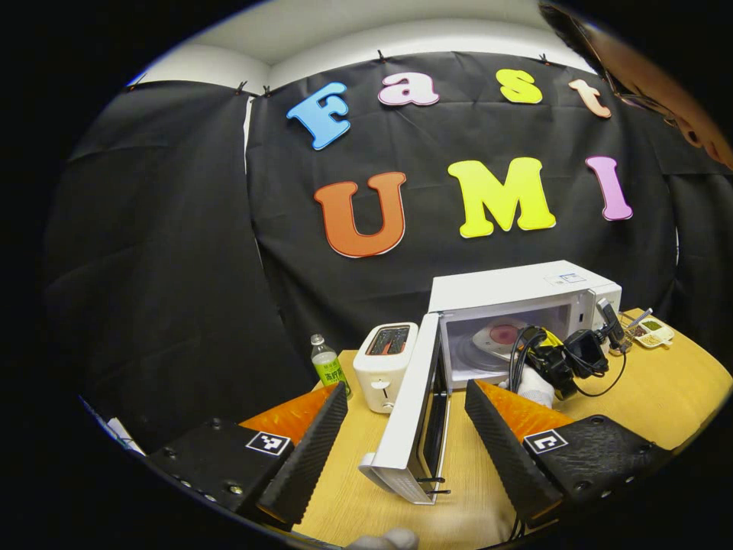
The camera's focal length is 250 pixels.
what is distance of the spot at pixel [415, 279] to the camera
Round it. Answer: about 75 cm
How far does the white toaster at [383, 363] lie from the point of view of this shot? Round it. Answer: about 42 cm
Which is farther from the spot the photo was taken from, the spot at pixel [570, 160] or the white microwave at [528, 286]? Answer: the spot at pixel [570, 160]
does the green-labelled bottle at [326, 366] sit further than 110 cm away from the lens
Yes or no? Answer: no
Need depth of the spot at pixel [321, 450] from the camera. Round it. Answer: about 9 cm
